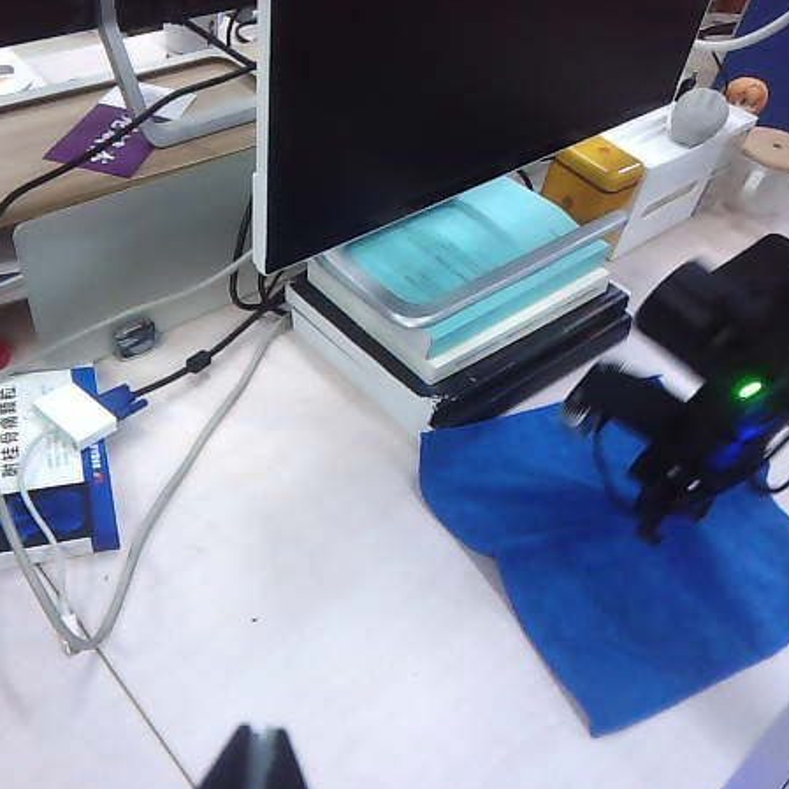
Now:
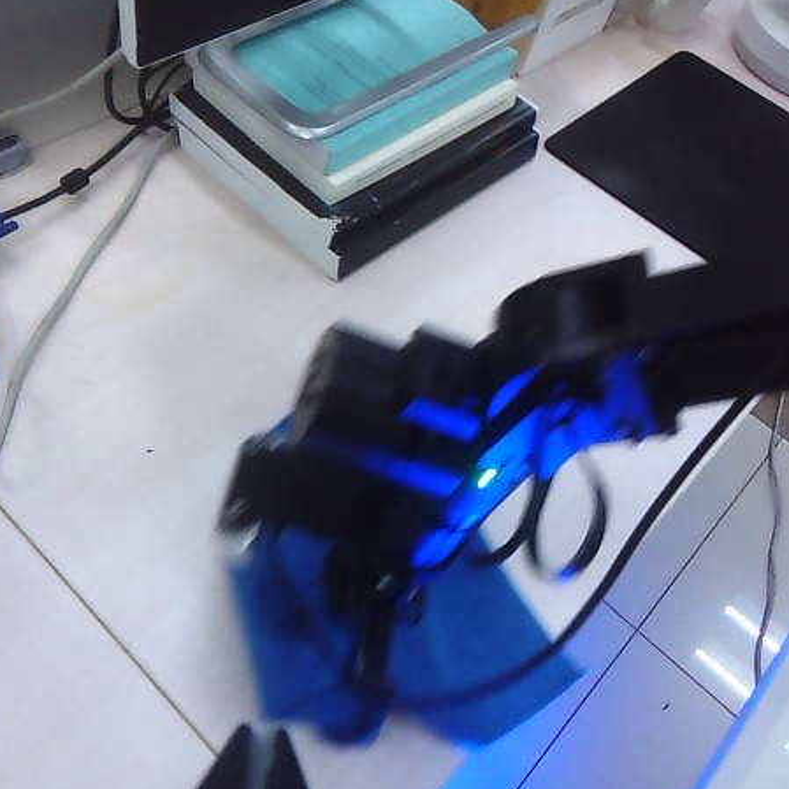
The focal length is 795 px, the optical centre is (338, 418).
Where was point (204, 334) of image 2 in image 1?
[310, 505]
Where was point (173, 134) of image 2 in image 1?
[286, 318]
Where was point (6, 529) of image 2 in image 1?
[118, 695]
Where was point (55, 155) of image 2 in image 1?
[182, 338]
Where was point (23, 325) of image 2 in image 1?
[146, 494]
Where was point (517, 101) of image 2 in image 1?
[609, 286]
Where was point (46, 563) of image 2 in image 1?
[153, 732]
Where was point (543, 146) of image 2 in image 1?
[636, 327]
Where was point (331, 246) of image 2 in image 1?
[430, 423]
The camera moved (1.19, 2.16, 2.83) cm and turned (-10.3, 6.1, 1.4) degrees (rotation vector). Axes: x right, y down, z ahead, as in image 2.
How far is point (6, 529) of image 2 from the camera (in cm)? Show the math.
Match in image 1: (118, 695)
Lens distortion: small
Corrected for the turn = (118, 695) rotated by (10.3, -6.1, -1.4) degrees = (41, 555)
Shift in x = 41 - 6 = 35 px
Pixels from centre = 41 - 338 = -297 px
Depth = (focal length * move right - pixels from centre * move ahead) / shift = (795 * 1.19 - (-297) * 2.83) / 35 = (946.05 - (-840.51)) / 35 = 1786.56 / 35 = 51.0 cm
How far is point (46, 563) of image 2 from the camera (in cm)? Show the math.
Match in image 1: (153, 732)
Lens distortion: small
Corrected for the turn = (153, 732) rotated by (10.3, -6.1, -1.4) degrees = (79, 588)
Shift in x = 79 - 46 = 33 px
Pixels from centre = 79 - 338 = -259 px
Depth = (focal length * move right - pixels from centre * move ahead) / shift = (795 * 1.19 - (-259) * 2.83) / 33 = (946.05 - (-732.97)) / 33 = 1679.02 / 33 = 50.9 cm
